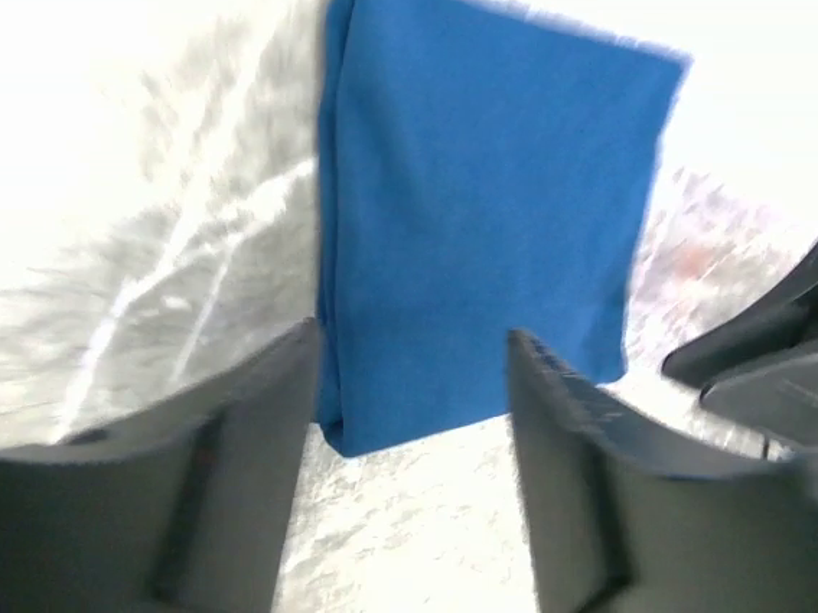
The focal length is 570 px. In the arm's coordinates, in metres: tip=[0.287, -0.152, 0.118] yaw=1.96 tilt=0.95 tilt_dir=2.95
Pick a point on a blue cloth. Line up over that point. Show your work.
Blue cloth: at (488, 137)
Going straight down, the gripper lands at: (262, 284)
Error right in the image ≈ 0.106 m
Error up in the image ≈ 0.064 m
Image right, in the arm's axes = (cos(yaw), sin(yaw)) = (cos(1.96), sin(1.96)) = (-0.379, 0.925)
Image up, in the arm's axes = (-sin(yaw), cos(yaw)) = (-0.925, -0.379)
Move = error right * image right + error up * image up = 0.106 * (-0.379, 0.925) + 0.064 * (-0.925, -0.379) = (-0.099, 0.074) m
Goal = tip + move = (0.287, -0.152) + (-0.099, 0.074) = (0.188, -0.078) m
Length of the move = sqrt((-0.099)^2 + 0.074^2) = 0.124 m
Lined up before the move (within 0.02 m)? 0.124 >= 0.02, so no
